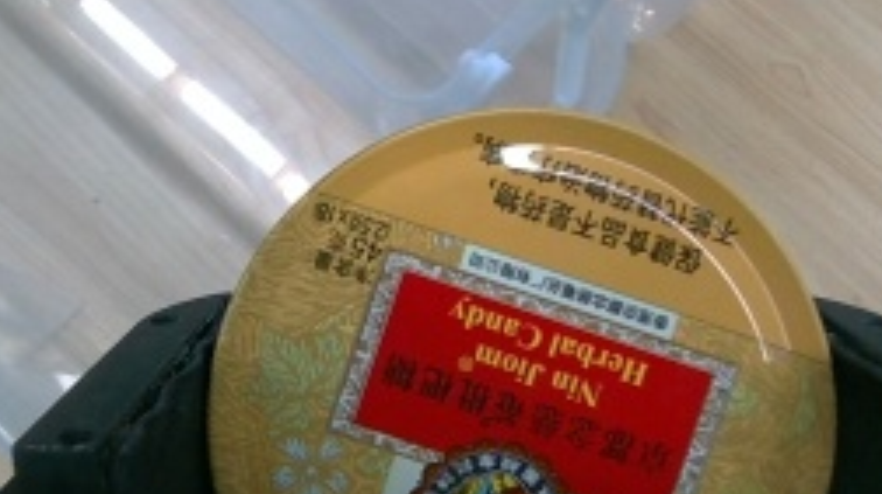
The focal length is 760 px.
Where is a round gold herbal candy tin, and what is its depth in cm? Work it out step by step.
Location: (523, 418)
Edge pixels: (211, 409), (831, 409)
Apparent size = 831 - 211 = 620 px
True size: about 6.6 cm
Depth = focal length * true size / apparent size = 760 * 6.6 / 620 = 8.1 cm
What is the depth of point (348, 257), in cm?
7.9
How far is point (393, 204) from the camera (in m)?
0.079
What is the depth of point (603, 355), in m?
0.079
